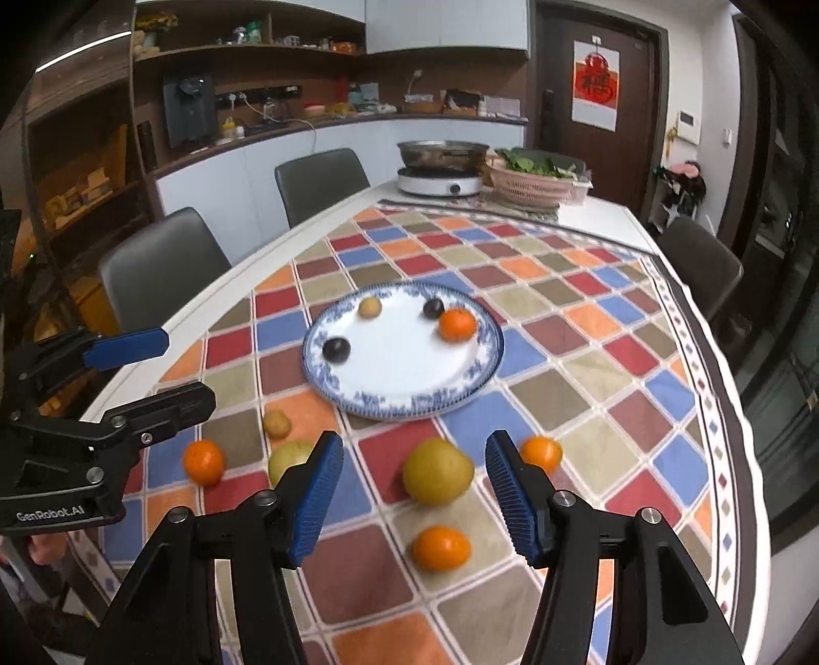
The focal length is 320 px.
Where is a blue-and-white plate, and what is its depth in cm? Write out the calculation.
Position in the image: (399, 372)
Edges: (302, 353), (503, 347)
Apparent size = sqrt((503 - 302)^2 + (353 - 347)^2) = 201 px
Physical size: about 21.5 cm
Distance = focal length * physical size / apparent size = 320 * 21.5 / 201 = 34.2 cm
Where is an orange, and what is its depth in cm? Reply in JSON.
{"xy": [439, 548], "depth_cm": 17.1}
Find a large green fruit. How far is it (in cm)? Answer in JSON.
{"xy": [439, 472], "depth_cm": 19.7}
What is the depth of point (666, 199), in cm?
139.9
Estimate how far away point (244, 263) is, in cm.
53.6
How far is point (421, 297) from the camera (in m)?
0.405
